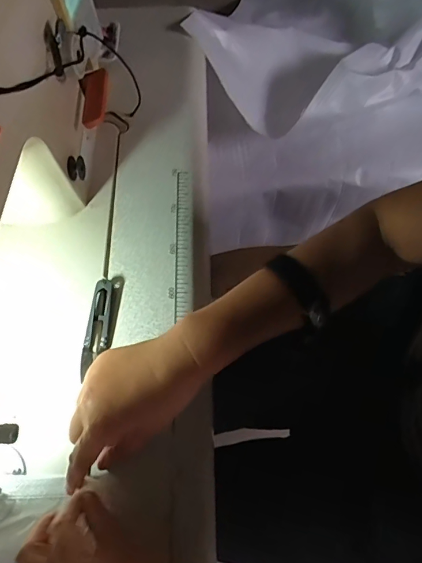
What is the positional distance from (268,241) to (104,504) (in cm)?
58.4

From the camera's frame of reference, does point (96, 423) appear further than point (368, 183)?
No

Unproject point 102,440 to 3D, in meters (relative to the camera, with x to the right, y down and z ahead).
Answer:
(-0.084, 0.123, 0.334)

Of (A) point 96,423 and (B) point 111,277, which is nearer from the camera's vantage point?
(A) point 96,423

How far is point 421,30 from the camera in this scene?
0.787 m

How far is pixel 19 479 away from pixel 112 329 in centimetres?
15.0

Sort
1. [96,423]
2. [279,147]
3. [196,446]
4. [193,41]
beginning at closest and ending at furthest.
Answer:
[96,423] < [196,446] < [193,41] < [279,147]

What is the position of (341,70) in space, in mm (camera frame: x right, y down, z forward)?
(214, -346, 676)

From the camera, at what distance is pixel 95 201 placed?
48.9 centimetres

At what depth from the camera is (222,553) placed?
550mm

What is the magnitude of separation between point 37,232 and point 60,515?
29.0 centimetres

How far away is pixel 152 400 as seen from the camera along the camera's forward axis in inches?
13.27

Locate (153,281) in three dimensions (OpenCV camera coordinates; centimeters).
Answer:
(-6.0, 0.0, 44.7)

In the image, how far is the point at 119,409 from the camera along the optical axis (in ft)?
1.087

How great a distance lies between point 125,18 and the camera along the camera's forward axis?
2.025 feet

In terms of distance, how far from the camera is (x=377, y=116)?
0.733 metres

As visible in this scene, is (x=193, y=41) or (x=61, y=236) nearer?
(x=61, y=236)

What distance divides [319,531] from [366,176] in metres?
0.563

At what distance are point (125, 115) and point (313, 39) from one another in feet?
1.653

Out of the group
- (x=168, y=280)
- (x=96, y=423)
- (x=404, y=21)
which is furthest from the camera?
(x=404, y=21)

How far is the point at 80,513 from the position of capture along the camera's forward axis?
323 millimetres

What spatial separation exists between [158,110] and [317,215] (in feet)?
1.237

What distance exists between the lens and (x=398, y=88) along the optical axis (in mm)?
729
